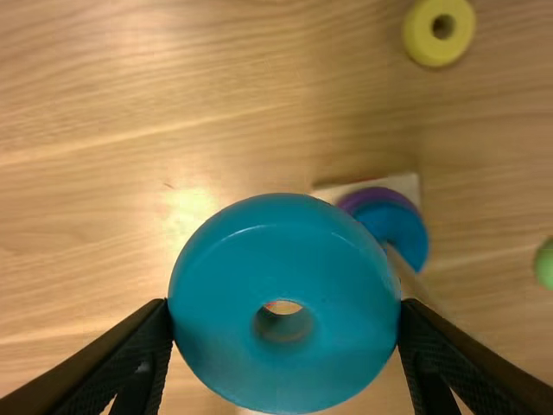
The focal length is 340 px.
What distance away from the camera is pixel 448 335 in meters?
0.068

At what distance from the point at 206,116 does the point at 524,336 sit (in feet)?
1.146

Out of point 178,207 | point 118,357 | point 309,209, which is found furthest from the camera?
point 178,207

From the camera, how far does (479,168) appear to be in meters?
0.277

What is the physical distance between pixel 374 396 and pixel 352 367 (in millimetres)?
294

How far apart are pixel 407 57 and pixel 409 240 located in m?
0.141

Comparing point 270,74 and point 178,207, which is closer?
point 270,74

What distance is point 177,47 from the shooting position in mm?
258

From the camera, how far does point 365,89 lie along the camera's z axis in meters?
0.264

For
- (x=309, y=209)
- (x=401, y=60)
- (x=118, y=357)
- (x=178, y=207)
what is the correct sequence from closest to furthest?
1. (x=118, y=357)
2. (x=309, y=209)
3. (x=401, y=60)
4. (x=178, y=207)

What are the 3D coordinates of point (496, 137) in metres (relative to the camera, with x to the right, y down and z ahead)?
(0.176, -0.056, 0.271)

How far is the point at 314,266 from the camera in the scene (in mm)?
80

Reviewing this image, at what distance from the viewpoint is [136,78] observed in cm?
26.4

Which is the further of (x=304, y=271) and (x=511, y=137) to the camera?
(x=511, y=137)

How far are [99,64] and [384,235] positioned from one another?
0.251 meters

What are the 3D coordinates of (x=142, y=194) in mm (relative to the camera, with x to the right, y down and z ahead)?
(-116, -9, 286)

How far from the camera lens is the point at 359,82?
0.862 feet

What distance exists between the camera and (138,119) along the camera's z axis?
272mm

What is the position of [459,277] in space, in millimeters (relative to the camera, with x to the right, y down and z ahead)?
(161, 64, 300)

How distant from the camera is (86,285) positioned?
30.7 cm

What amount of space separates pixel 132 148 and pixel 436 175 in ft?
0.827

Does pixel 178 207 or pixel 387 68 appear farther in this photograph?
pixel 178 207

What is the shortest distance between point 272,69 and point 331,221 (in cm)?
21.1
